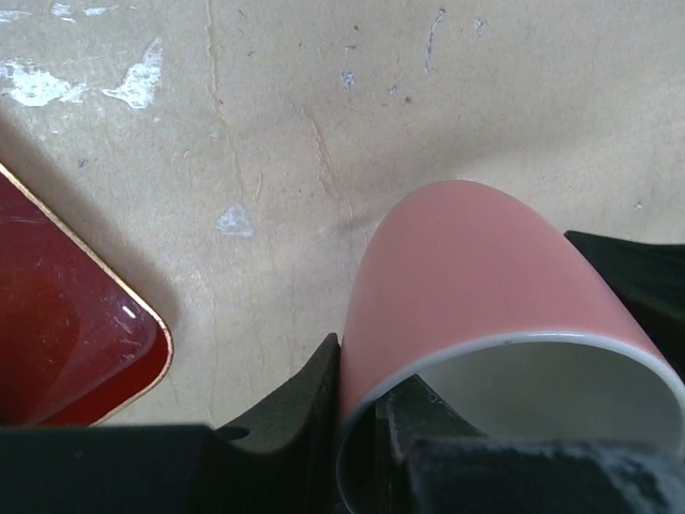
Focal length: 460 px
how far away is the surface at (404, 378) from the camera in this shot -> Roughly 0.089m.
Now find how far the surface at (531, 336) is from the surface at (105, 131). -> Straight line: 0.189m.
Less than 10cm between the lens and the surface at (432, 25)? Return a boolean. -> False
